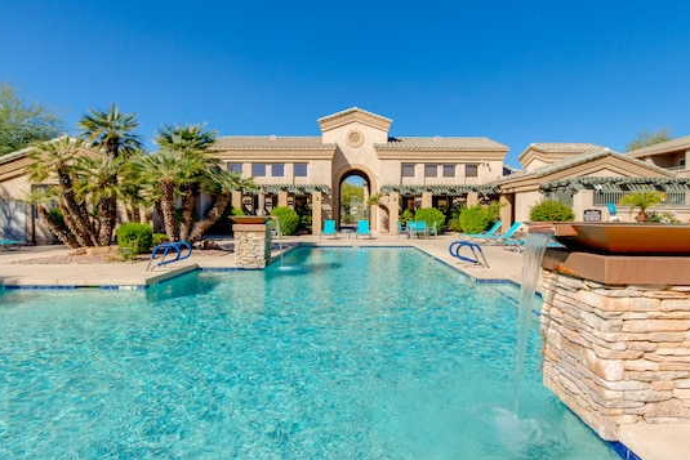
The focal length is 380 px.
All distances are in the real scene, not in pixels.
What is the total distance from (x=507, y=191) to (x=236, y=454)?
23195 mm

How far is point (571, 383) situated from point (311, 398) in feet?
7.60

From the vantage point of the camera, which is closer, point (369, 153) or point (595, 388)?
point (595, 388)

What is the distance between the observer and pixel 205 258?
40.6ft

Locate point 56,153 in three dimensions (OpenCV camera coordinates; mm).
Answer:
(-8552, -2270, 11495)

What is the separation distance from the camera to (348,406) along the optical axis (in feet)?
11.6

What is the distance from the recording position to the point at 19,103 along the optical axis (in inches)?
927

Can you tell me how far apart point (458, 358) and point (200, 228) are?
11104mm

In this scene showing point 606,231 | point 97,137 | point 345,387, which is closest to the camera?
point 606,231

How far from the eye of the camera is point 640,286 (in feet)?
8.49

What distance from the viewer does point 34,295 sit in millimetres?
7969

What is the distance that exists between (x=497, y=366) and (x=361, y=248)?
41.2ft

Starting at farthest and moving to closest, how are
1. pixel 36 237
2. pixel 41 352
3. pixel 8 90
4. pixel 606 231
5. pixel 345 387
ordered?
pixel 8 90
pixel 36 237
pixel 41 352
pixel 345 387
pixel 606 231

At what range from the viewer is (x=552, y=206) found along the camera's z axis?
16504 millimetres

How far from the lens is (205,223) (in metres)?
13.3

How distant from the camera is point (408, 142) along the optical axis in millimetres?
27538

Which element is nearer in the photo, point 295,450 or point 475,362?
point 295,450

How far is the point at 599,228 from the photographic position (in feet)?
8.31

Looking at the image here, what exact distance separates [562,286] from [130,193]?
13.3 metres

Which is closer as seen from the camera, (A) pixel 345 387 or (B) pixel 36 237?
(A) pixel 345 387

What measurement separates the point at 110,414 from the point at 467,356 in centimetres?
381

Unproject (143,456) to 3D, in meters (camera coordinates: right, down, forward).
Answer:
(-1.48, 1.67, 2.88)

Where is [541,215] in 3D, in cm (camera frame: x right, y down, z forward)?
(884, -65, 1673)
